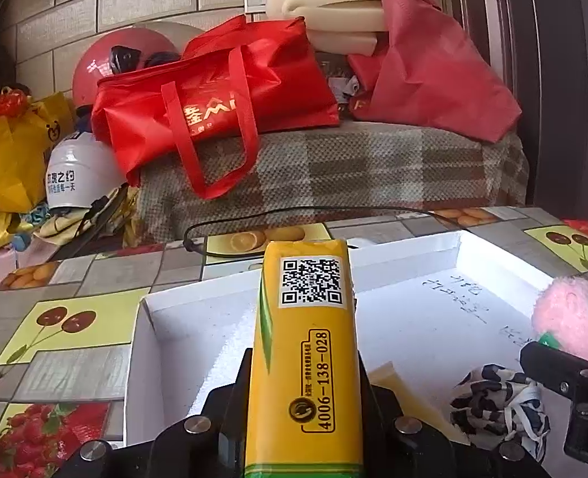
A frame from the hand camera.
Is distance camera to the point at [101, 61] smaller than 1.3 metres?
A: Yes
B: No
A
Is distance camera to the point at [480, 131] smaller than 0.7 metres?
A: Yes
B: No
A
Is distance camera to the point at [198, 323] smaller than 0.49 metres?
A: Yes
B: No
A
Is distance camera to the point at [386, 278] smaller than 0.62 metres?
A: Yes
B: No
A
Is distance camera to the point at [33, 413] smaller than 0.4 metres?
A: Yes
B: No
A
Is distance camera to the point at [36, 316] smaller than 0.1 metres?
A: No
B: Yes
A
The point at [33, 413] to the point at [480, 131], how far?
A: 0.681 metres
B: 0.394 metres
A
